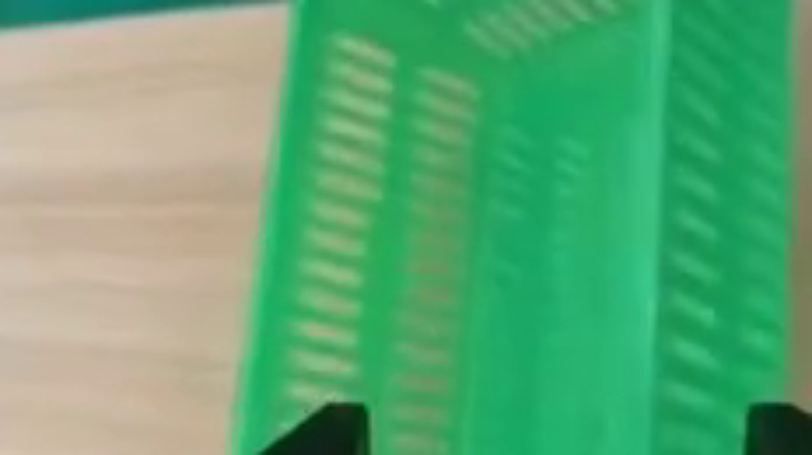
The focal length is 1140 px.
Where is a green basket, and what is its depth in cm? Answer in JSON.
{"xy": [523, 281], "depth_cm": 26.3}
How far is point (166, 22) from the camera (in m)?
0.362
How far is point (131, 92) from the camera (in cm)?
36.0
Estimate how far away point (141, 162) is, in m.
0.349
